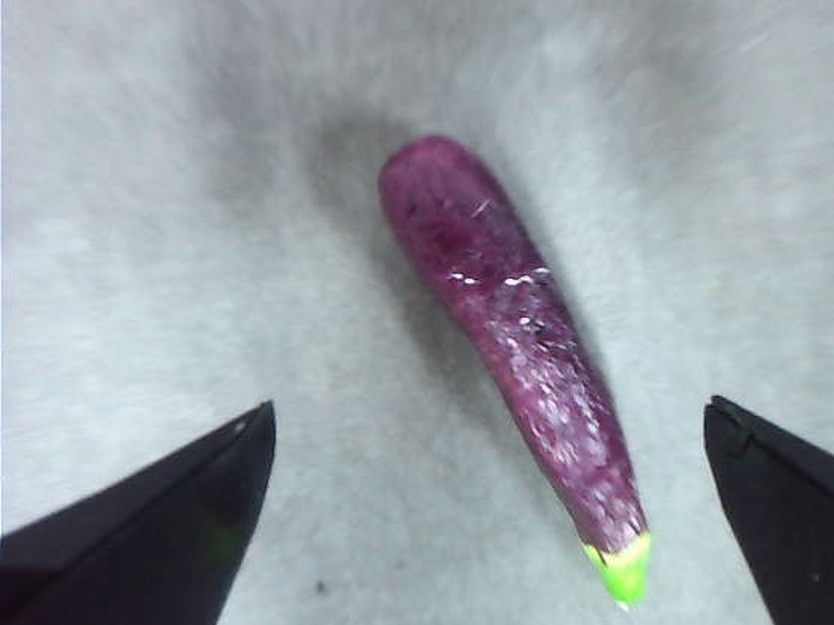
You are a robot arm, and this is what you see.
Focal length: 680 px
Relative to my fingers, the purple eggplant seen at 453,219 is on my left.
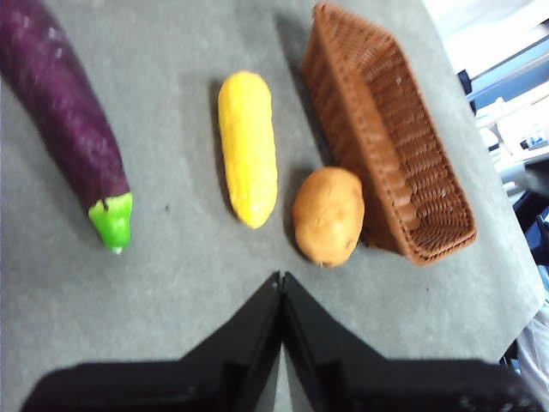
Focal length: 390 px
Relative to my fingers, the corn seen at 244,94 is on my left.
